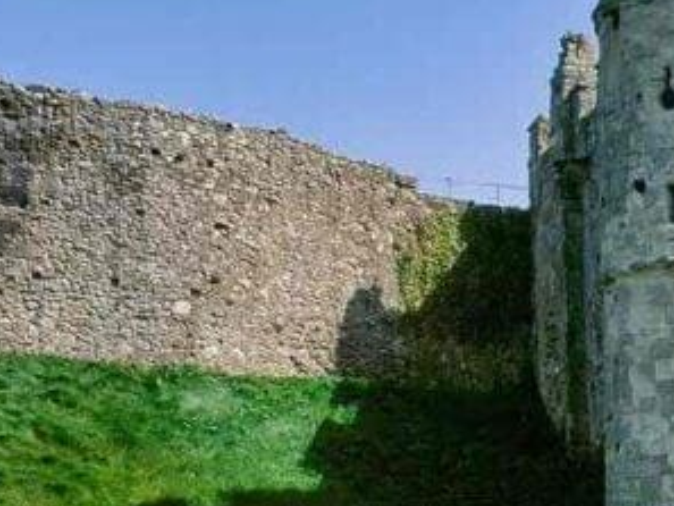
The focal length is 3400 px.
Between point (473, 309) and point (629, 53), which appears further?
point (473, 309)

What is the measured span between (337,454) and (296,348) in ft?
9.26

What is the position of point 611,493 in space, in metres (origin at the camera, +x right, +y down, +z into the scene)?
(3.05, 2.67, 37.84)

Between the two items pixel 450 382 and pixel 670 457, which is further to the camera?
pixel 450 382

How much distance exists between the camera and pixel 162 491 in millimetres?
40048

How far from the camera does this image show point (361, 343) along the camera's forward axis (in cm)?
4575

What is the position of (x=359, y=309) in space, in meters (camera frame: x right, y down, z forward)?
(0.31, 0.77, 45.91)

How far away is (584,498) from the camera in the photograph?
1645 inches

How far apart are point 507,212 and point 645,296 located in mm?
9795

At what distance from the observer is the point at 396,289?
152 ft

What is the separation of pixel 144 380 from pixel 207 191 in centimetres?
298

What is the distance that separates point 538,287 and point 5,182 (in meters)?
7.71

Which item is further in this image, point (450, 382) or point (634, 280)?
point (450, 382)

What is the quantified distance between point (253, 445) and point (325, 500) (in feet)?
4.82

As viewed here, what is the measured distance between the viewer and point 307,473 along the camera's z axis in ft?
137

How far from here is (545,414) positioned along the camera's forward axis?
44397mm

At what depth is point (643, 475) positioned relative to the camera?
37464mm

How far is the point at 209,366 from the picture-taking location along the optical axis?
43.7m

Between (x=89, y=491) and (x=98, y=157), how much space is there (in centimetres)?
566

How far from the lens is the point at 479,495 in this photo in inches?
1657

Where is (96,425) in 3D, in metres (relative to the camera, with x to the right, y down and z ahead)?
(-2.93, 2.10, 41.38)
